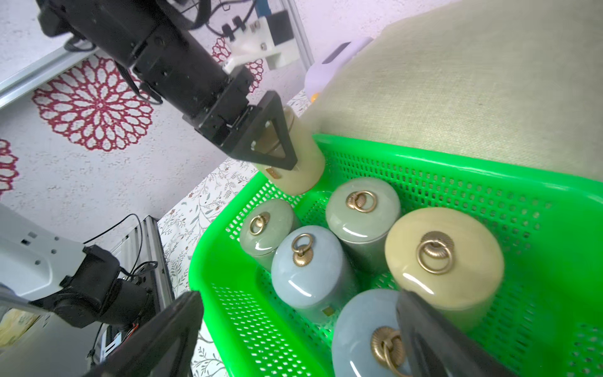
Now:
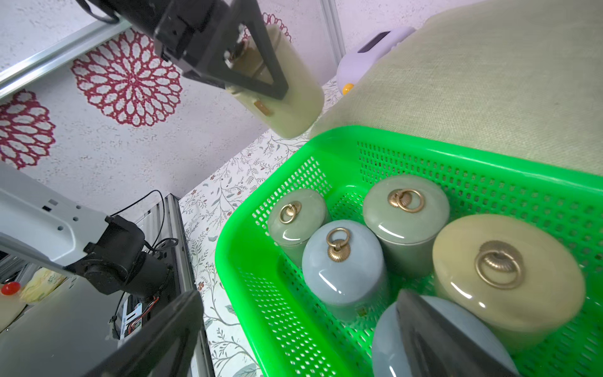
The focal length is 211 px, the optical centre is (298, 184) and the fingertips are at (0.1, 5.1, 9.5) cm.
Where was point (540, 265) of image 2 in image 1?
[470, 248]
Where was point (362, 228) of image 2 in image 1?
[325, 232]
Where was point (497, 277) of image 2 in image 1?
[434, 263]
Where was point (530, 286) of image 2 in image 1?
[461, 268]
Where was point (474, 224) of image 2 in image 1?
[418, 217]
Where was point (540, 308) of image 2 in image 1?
[471, 287]
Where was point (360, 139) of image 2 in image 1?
[324, 147]
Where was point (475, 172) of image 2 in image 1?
[421, 170]
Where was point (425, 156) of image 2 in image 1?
[379, 158]
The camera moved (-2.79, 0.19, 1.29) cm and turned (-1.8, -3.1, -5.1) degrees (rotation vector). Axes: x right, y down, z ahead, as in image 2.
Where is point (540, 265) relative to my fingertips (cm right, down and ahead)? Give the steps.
Match in image 1: (470, 248)
Lens distortion: small
With the camera's turn undone = (470, 248) rotated by (1.8, 3.1, 5.1) degrees = (481, 260)
Shift in x = 481 − 540 = -59 px
Pixels from centre = 481 − 298 = 183 px
Depth = (focal length × move right − pixels from centre × move ahead) / shift = (211 × (-2.79) − 183 × 1.29) / (-59) = (-588.69 − 236.07) / (-59) = -824.76 / (-59) = 14.0 cm
Right of the camera ≈ 16.1 cm
Down from the camera ≈ 5.0 cm
From the fingertips = (right, down, depth) − fingertips = (16.1, 5.0, 14.0) − (0.1, 5.1, 9.5) = (16.0, -0.1, 4.5) cm
Between the fingers? no
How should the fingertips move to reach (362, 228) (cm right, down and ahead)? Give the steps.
Match in image 1: (325, 232)
Lens distortion: small
With the camera's turn undone = (325, 232) rotated by (1.8, 3.1, 5.1) degrees = (332, 228)
Shift in x = 332 − 362 = -30 px
Pixels from centre = 332 − 298 = 34 px
Depth = (focal length × move right − pixels from centre × move ahead) / shift = (211 × (-2.79) − 34 × 1.29) / (-30) = (-588.69 − 43.86) / (-30) = -632.55 / (-30) = 21.1 cm
Right of the camera ≈ 6.4 cm
Down from the camera ≈ 4.1 cm
From the fingertips = (right, down, depth) − fingertips = (6.4, 4.1, 21.1) − (0.1, 5.1, 9.5) = (6.3, -1.0, 11.6) cm
Between the fingers? no
